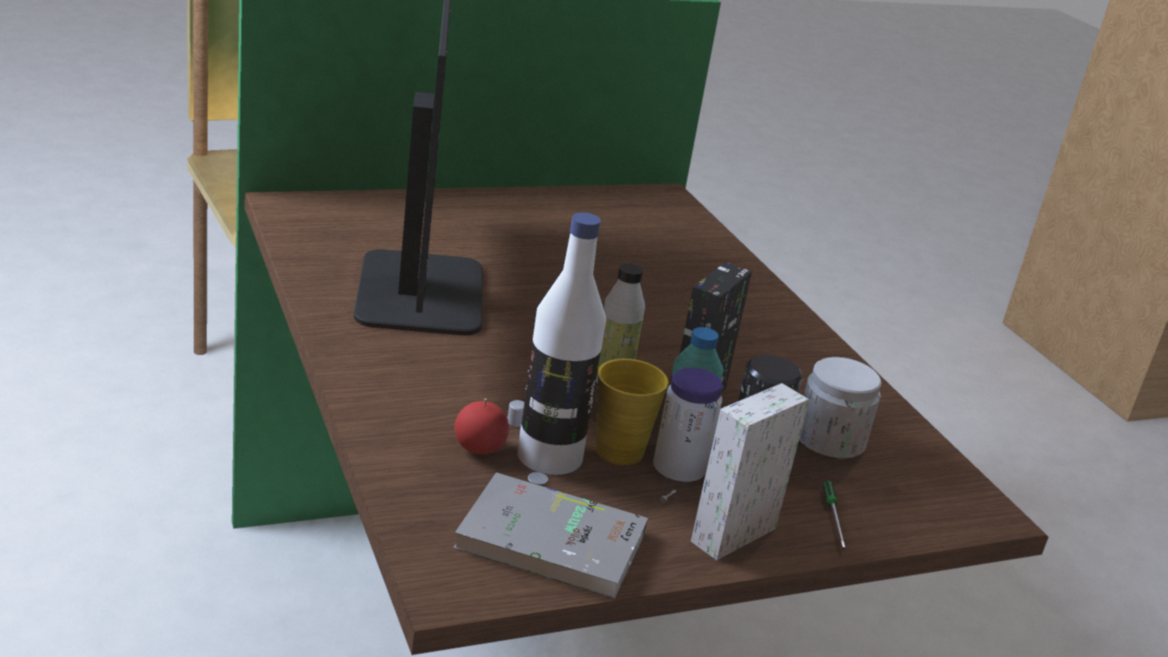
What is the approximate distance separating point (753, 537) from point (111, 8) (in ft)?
13.625

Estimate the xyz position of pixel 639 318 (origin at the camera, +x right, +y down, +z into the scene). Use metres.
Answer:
(0.069, -0.012, 1.634)

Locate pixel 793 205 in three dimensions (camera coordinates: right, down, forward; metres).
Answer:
(0.649, -0.381, 4.069)

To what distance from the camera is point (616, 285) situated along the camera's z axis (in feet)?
5.328

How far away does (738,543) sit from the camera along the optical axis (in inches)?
55.41

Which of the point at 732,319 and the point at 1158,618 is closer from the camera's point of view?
the point at 732,319

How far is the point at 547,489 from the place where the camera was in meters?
1.425

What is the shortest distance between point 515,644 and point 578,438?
81.6cm

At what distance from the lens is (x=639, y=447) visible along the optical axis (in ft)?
4.973

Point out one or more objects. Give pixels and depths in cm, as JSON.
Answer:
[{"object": "box", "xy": [748, 469], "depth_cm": 135.0}, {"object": "book", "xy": [552, 534], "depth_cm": 135.7}]

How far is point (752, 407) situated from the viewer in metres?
1.343

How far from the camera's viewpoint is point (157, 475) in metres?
2.443

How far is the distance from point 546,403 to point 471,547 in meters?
0.189

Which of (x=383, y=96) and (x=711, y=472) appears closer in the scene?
(x=711, y=472)

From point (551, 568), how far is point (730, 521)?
0.197 m

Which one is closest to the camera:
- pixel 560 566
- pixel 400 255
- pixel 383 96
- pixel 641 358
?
pixel 560 566

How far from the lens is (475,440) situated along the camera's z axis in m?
1.470

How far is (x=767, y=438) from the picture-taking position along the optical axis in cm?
134.8
